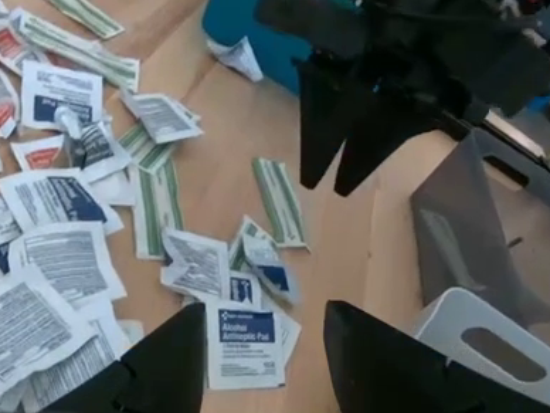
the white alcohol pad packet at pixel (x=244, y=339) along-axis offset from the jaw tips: 12.9 centimeters.
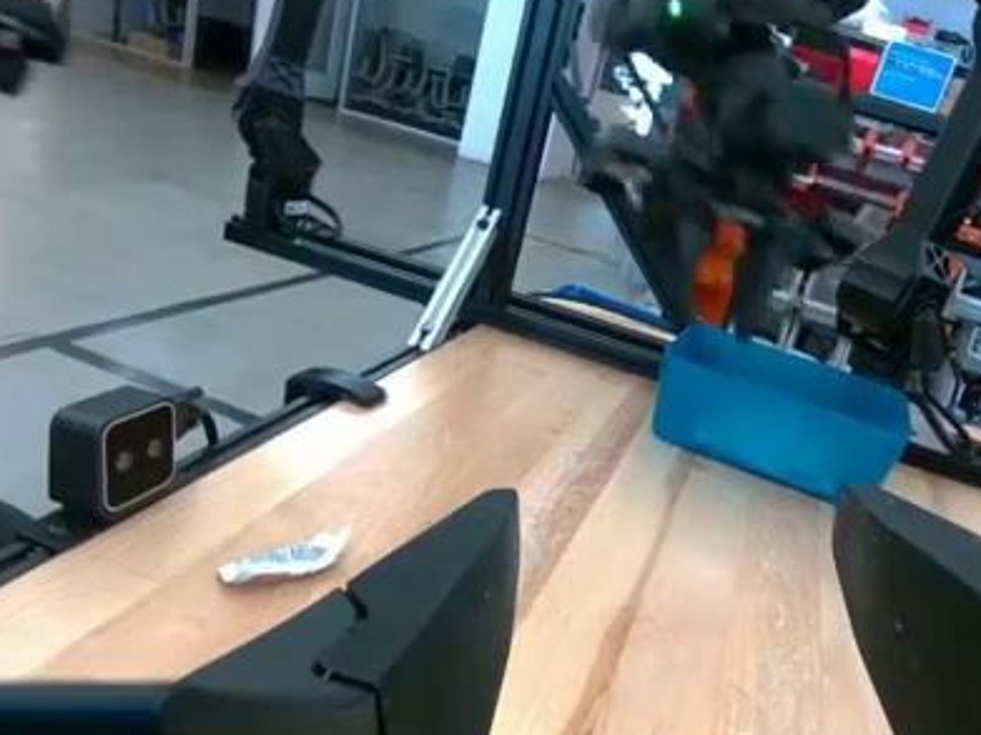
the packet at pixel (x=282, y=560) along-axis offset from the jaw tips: 21.5 centimeters.
